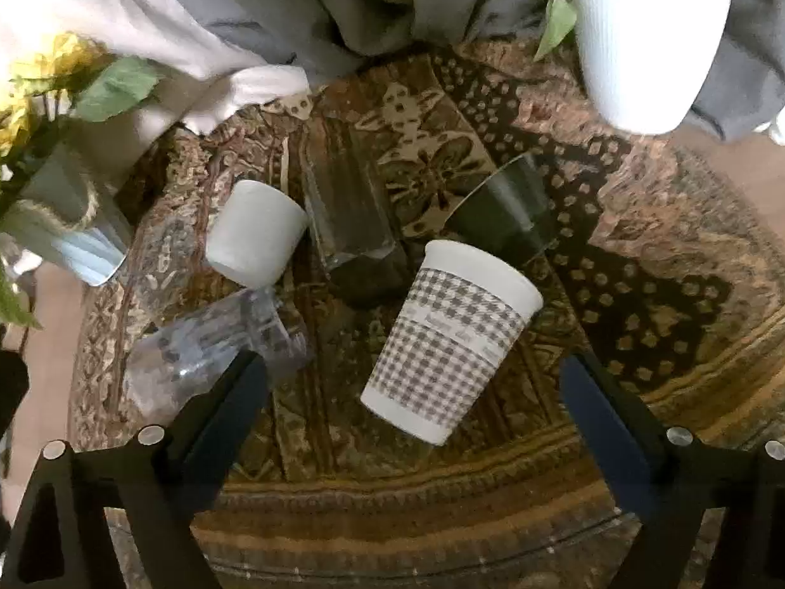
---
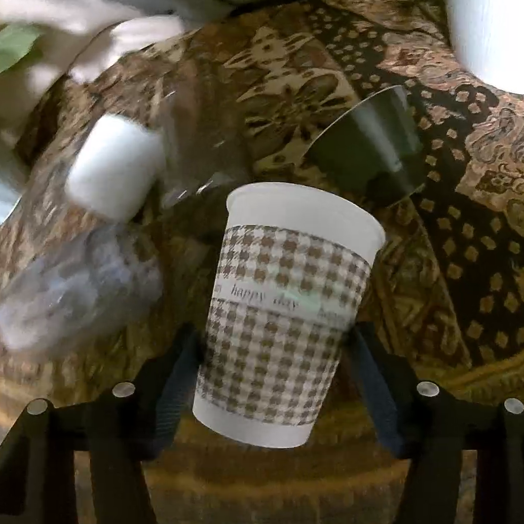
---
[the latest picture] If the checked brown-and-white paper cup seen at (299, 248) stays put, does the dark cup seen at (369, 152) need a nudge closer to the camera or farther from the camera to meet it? closer
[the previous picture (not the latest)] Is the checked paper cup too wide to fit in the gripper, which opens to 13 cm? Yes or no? No.
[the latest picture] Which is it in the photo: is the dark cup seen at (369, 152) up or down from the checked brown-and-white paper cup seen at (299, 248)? up
